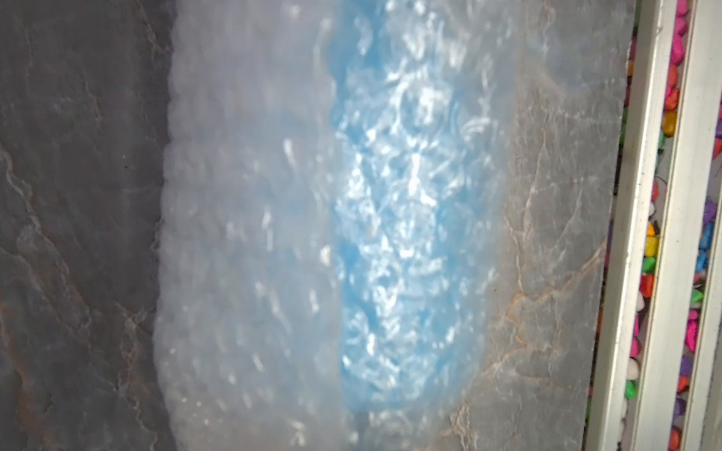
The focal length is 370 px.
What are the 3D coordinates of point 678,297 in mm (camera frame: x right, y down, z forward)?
(157, 33, 183)

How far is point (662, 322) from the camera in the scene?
18.3 centimetres

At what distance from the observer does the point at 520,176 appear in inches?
6.40

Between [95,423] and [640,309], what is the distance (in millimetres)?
251

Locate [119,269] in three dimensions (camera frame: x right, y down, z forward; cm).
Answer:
(-9.5, 1.7, 14.6)

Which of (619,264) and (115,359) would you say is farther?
(619,264)

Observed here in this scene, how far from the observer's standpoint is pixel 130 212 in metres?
0.14

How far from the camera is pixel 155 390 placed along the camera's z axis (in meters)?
0.15

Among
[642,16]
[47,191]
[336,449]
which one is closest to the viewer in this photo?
[336,449]

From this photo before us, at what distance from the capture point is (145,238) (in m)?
0.15

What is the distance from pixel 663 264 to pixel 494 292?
0.09 m

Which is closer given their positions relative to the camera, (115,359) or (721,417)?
(115,359)

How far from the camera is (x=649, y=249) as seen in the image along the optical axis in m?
0.18

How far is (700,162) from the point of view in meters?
0.18

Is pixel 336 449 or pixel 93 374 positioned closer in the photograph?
pixel 336 449

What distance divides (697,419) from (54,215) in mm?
309

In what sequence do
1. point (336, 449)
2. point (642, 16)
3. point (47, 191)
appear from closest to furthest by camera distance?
point (336, 449), point (47, 191), point (642, 16)

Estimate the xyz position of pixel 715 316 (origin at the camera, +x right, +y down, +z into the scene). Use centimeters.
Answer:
(17.8, 4.3, 18.5)

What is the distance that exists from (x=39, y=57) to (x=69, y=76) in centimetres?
1.1

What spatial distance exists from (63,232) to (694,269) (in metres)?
0.28

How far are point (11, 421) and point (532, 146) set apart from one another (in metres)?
0.24

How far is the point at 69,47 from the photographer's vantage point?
138mm

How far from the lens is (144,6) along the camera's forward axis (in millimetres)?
140
